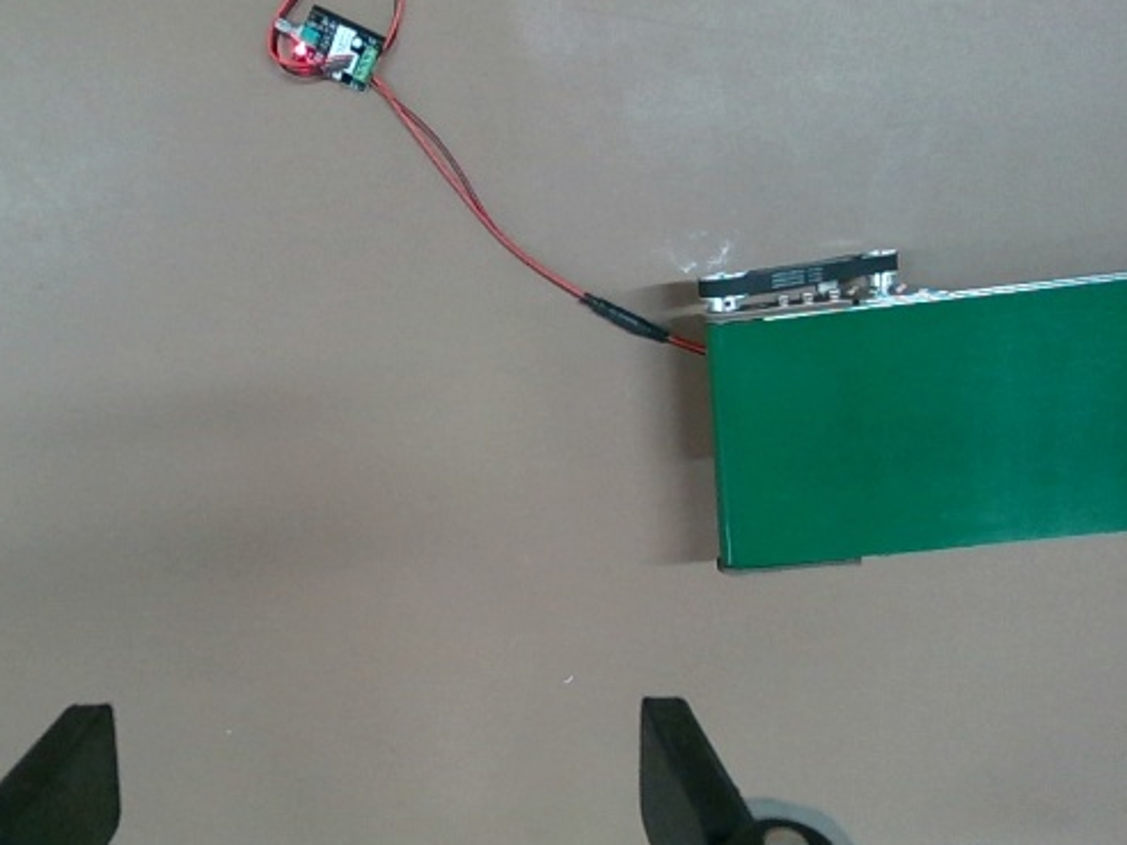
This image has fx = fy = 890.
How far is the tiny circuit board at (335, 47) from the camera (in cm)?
55.4
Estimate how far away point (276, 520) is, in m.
0.610
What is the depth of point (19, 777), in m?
0.123
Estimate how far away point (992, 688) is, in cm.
60.7
